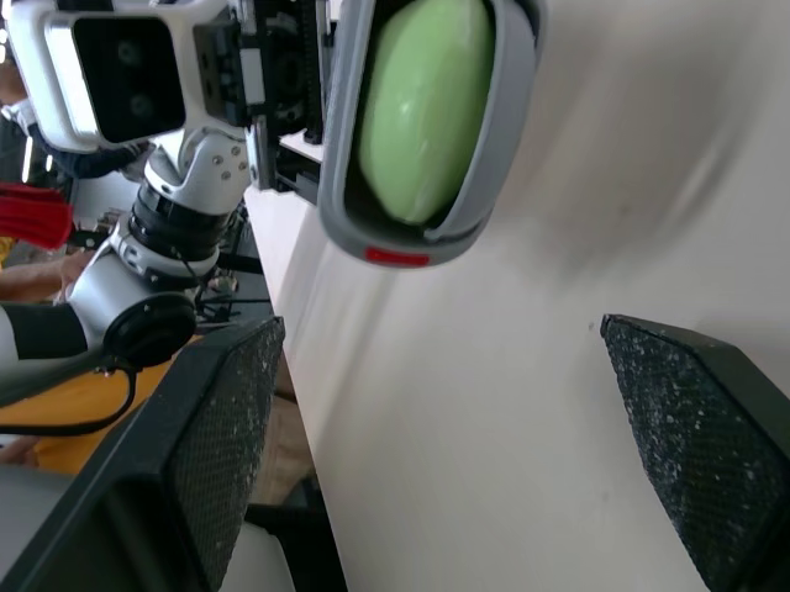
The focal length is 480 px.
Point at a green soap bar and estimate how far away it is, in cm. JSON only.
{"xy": [435, 52], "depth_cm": 8.1}
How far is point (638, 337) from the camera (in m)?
0.090
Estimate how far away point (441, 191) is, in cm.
9.3
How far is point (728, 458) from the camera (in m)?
0.064
